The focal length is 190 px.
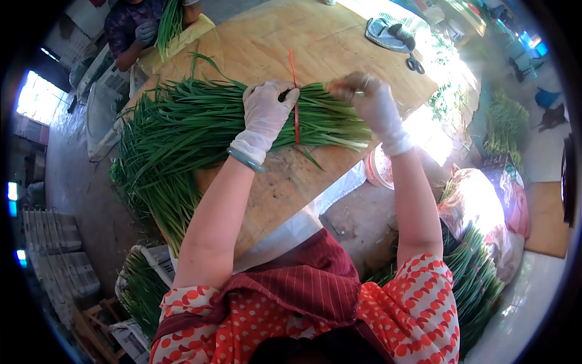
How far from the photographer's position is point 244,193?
0.869 feet

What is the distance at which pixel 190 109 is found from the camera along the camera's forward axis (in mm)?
328

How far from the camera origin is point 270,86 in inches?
10.04

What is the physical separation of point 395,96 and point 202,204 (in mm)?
470

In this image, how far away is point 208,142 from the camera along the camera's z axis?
32.4cm

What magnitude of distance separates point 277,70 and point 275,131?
224mm

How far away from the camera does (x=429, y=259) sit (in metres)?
0.193

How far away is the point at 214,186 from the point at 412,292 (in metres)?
0.303

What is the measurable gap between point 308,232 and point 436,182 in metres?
0.913

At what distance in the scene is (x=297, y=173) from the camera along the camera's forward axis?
35.9 cm

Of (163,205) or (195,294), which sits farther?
(163,205)

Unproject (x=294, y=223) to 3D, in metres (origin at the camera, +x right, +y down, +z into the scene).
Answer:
(0.002, 0.085, 0.371)

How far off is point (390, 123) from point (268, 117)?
16.8 cm

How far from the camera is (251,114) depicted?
0.268 metres

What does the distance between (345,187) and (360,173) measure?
95mm

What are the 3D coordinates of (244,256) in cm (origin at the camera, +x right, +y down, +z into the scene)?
(-10.2, 15.7, 35.7)

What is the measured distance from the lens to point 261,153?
0.864ft

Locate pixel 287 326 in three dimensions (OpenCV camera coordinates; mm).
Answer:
(-7, 172, 172)

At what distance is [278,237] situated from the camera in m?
0.364
